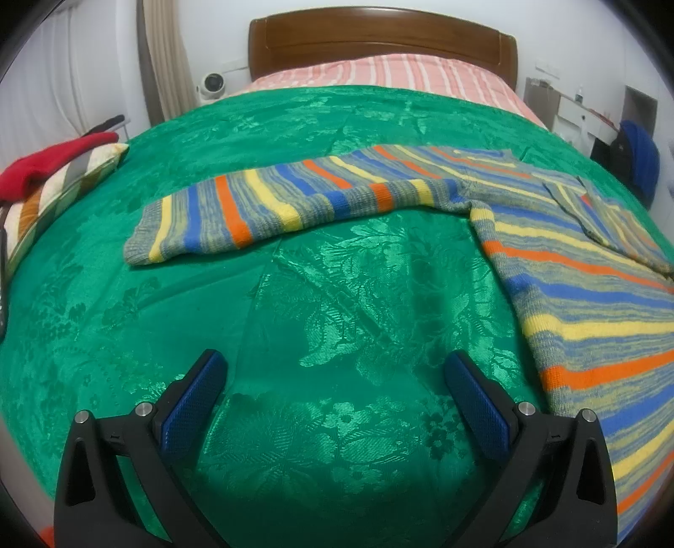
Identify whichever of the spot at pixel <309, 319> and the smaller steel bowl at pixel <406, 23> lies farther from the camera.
Can't see any smaller steel bowl.
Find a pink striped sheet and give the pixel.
<400, 71>
